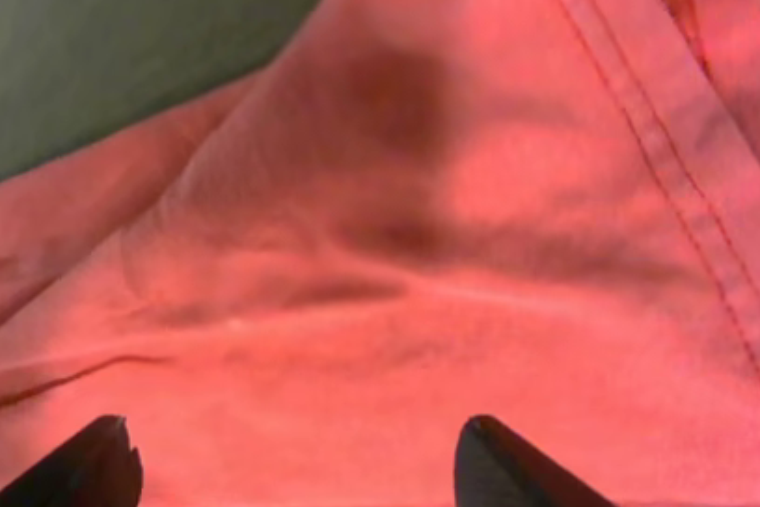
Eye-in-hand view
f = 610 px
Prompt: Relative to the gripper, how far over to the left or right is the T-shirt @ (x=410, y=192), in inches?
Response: 1.3 inches right

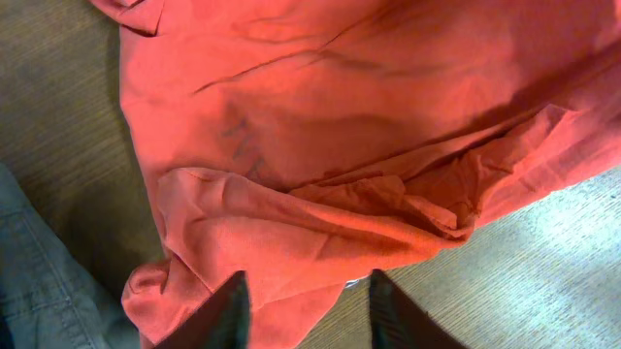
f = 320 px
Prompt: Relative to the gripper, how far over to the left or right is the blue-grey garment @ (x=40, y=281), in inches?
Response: 6.5 inches left

